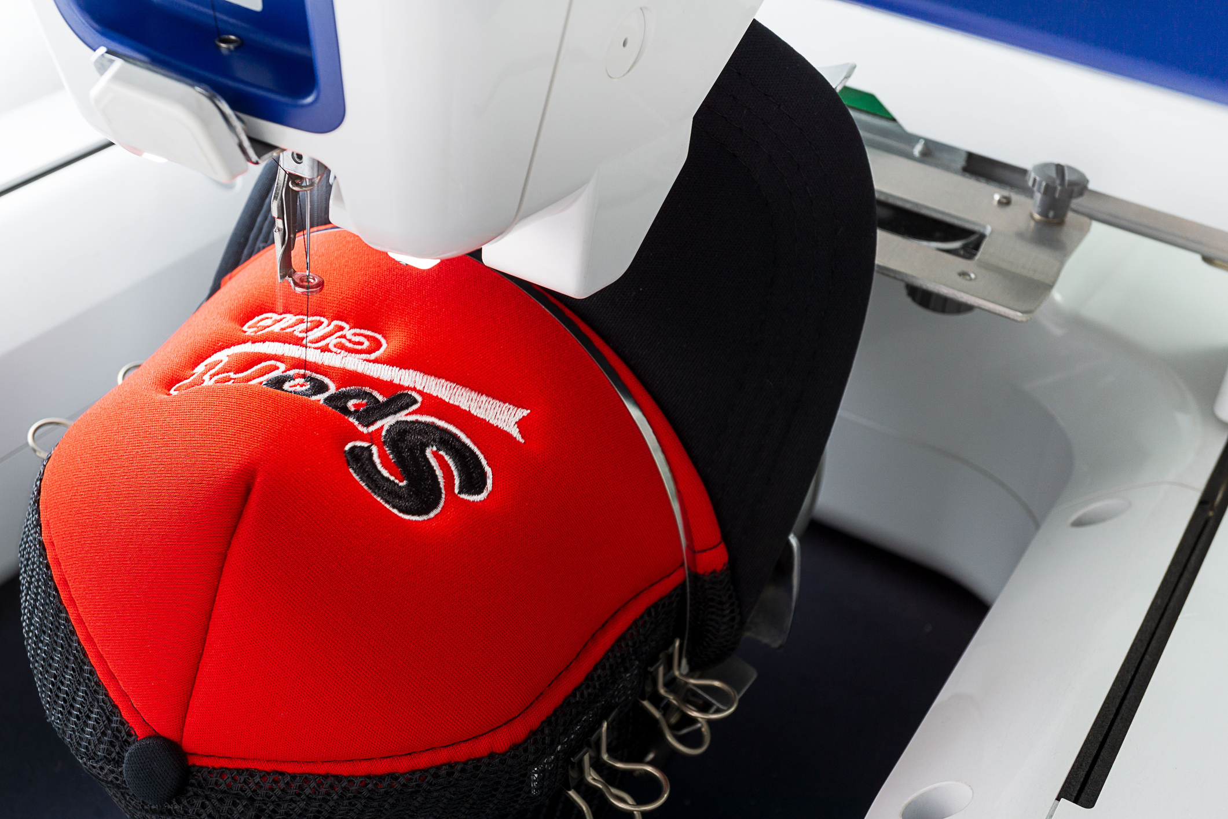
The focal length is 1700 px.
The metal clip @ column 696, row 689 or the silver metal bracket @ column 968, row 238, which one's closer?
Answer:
the metal clip
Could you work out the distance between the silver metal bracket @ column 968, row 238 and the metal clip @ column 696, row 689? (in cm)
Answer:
18.5 cm
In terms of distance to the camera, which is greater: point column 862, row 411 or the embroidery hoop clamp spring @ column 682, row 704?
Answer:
point column 862, row 411
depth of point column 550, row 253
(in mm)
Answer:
372 mm
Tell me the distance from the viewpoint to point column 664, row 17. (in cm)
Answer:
34.4 cm
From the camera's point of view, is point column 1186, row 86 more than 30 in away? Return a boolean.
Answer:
false
